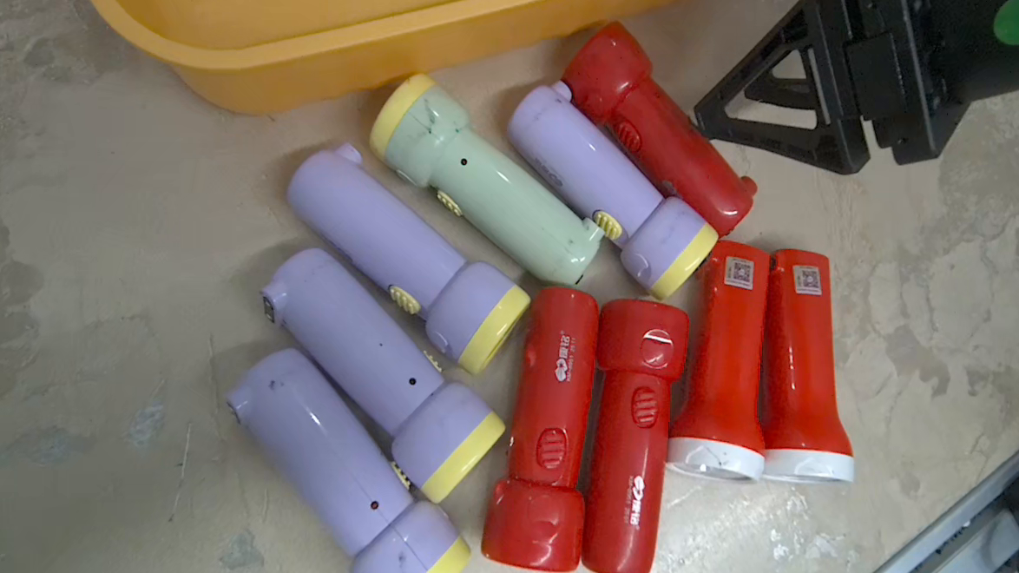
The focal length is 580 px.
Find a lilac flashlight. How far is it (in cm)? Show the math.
Location: (443, 427)
Opposite edges: (281, 266), (472, 467)
Apparent size = sqrt((472 - 281)**2 + (467 - 266)**2) = 277 px
Actual size ~ 11.7 cm
Depth = focal length * actual size / apparent size = 580 * 11.7 / 277 = 24.5 cm
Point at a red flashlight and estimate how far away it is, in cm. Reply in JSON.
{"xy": [646, 330], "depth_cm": 27.7}
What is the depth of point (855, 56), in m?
0.219
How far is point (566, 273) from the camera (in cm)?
28.8
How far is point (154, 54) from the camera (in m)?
0.224
